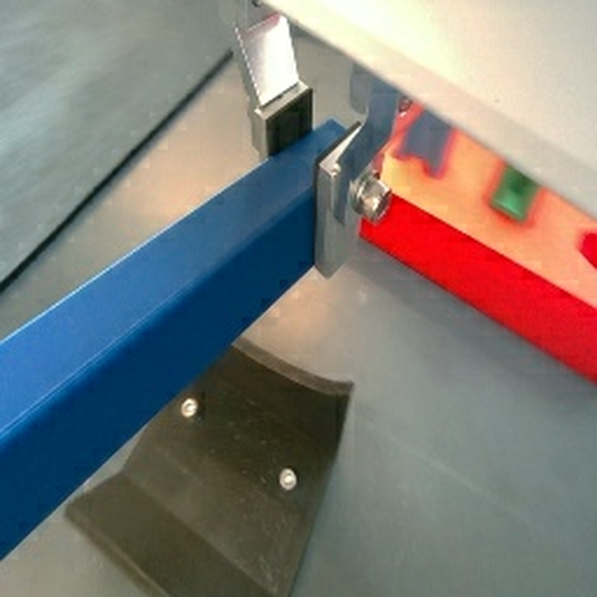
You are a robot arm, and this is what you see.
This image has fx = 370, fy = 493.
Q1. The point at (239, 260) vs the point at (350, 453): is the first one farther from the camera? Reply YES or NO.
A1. NO.

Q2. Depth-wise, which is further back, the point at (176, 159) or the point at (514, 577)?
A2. Between the point at (176, 159) and the point at (514, 577), the one lying at greater depth is the point at (176, 159).

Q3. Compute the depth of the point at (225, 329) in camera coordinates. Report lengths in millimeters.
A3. The distance from the camera to the point at (225, 329) is 130mm.

